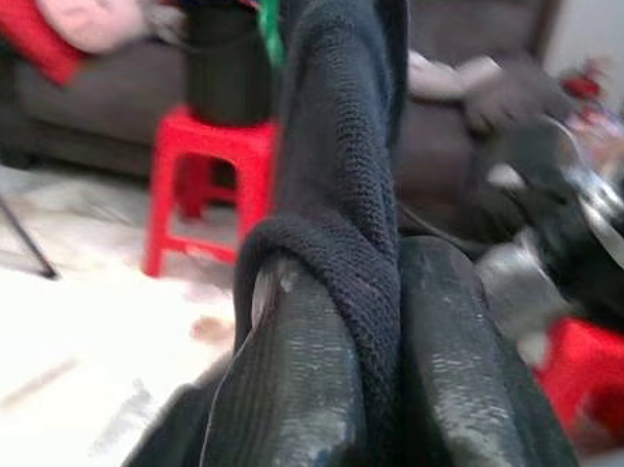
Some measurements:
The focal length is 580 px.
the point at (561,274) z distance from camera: 36.3 cm.
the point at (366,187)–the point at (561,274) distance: 32.5 cm.
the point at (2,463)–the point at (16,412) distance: 11.2 cm.
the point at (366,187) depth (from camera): 7.8 cm.
